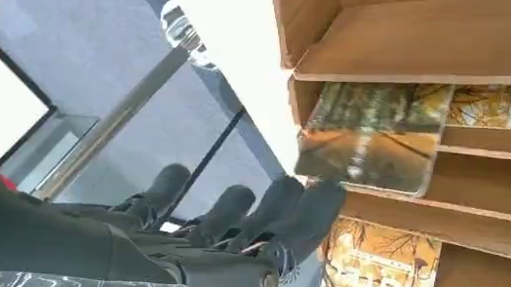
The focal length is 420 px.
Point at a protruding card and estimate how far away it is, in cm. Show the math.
Pixel: (372, 135)
Endpoints: (309, 119), (439, 141)
Span in pixels = sqrt((439 - 309)^2 + (141 - 119)^2) = 132 px
Real span ≈ 5.1 cm
Distance from the camera = focal length * real span / span in pixels = 420 * 5.1 / 132 = 16.2 cm
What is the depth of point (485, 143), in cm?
14.1
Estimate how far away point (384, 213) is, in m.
0.192
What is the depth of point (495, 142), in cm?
14.0
